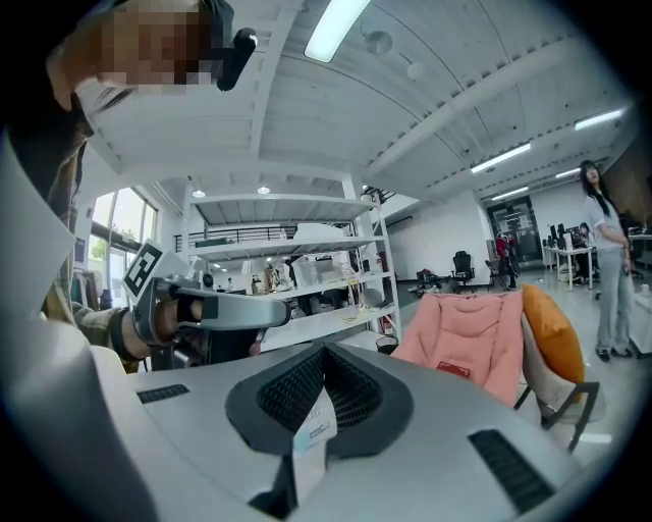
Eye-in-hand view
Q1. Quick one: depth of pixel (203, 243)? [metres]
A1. roughly 1.05 m

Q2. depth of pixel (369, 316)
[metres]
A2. roughly 1.60 m

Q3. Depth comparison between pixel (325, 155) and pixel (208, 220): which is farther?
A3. pixel (325, 155)

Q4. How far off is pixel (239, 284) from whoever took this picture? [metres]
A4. roughly 1.35 m

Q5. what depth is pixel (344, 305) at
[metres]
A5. roughly 2.20 m

